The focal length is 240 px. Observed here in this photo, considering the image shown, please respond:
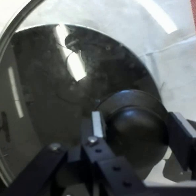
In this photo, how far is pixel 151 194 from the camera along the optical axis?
82 mm

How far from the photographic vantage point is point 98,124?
0.482 ft

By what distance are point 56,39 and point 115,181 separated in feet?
0.476

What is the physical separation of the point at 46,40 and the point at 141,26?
0.192 metres

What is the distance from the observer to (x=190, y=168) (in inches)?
5.44

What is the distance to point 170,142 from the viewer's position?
16.5 centimetres

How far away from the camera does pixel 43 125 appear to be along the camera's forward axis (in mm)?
217

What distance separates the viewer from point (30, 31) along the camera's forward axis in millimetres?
201

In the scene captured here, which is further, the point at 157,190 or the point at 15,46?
the point at 15,46

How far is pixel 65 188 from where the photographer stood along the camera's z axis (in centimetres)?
11.5

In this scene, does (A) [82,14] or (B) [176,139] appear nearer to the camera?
(B) [176,139]

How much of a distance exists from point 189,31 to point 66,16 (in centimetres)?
17.8

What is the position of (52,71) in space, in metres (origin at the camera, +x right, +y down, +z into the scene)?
(-0.039, -0.023, 0.208)

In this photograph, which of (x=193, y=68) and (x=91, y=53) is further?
(x=193, y=68)

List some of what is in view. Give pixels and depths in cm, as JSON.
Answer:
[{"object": "knob", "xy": [137, 127], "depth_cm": 16.0}]

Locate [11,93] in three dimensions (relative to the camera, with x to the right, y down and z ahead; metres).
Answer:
(-0.076, -0.004, 0.210)

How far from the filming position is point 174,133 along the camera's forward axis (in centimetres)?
15.7

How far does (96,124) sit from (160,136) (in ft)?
0.153
